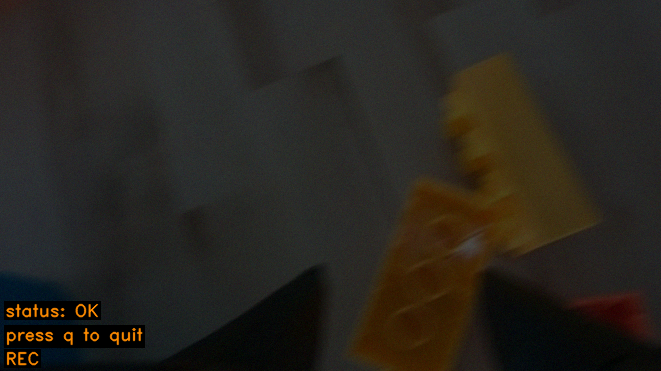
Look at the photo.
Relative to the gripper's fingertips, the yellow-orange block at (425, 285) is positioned 0.9cm right, 1.0cm down and 1.7cm forward.
